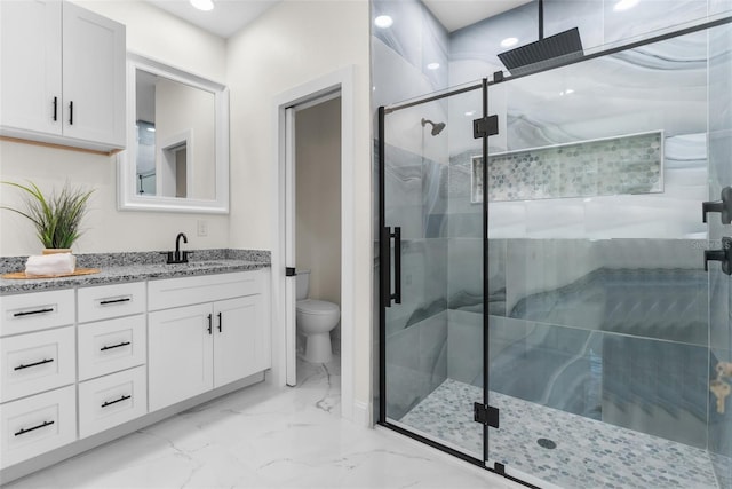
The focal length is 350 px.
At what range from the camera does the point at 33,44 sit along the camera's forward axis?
5.65 ft

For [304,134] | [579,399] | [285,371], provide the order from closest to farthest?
[579,399]
[285,371]
[304,134]

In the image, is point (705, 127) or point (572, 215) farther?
point (572, 215)

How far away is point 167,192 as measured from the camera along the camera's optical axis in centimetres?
246

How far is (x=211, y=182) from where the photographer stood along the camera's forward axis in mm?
2682

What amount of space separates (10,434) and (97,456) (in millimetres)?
379

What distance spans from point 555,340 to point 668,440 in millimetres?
650

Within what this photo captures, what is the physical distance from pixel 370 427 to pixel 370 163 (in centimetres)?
146

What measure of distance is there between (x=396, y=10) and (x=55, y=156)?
84.8 inches

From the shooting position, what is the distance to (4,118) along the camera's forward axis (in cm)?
164

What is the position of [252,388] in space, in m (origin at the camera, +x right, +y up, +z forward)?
(-0.79, -0.99, 2.43)

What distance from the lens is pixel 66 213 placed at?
1982 millimetres

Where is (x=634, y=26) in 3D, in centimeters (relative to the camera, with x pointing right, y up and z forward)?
(154, 125, 203)

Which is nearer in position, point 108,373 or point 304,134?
point 108,373

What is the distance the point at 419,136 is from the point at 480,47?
1.10 m

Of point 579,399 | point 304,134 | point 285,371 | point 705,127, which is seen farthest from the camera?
point 304,134

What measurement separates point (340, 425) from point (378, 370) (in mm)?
367

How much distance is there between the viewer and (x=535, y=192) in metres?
2.16

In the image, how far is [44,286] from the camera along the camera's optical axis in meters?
1.50

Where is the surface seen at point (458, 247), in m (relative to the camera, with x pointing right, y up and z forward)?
(0.56, -0.02, 2.12)

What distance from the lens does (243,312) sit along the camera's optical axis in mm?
2320

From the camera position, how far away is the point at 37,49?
5.68 feet

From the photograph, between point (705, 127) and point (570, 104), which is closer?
point (705, 127)
